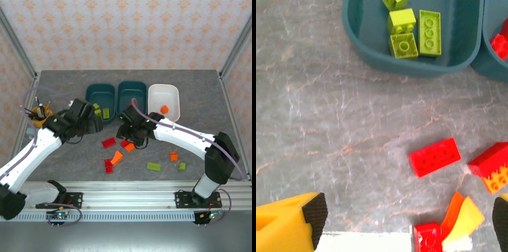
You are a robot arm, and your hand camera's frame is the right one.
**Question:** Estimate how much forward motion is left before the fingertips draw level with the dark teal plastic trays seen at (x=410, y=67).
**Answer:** roughly 0.168 m

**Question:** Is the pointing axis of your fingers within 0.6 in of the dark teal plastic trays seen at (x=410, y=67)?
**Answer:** no

